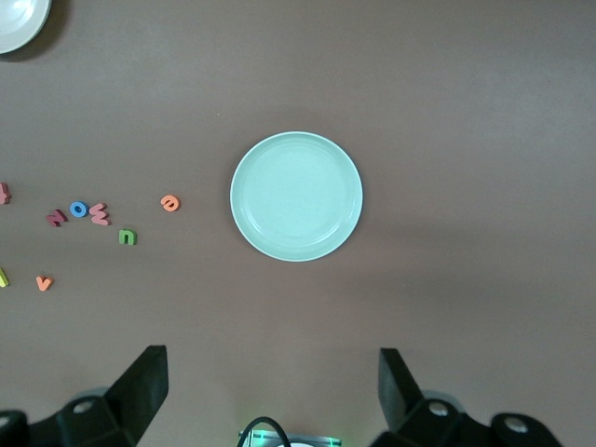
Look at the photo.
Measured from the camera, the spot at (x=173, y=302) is 0.61 m away.
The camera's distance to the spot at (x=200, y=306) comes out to 0.62 m.
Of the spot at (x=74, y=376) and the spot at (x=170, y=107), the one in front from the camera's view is the spot at (x=170, y=107).
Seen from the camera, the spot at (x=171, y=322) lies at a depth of 0.62 m.
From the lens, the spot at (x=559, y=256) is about 0.59 m away.
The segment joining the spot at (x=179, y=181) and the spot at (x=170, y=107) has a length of 0.11 m.
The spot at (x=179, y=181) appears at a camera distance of 0.56 m.
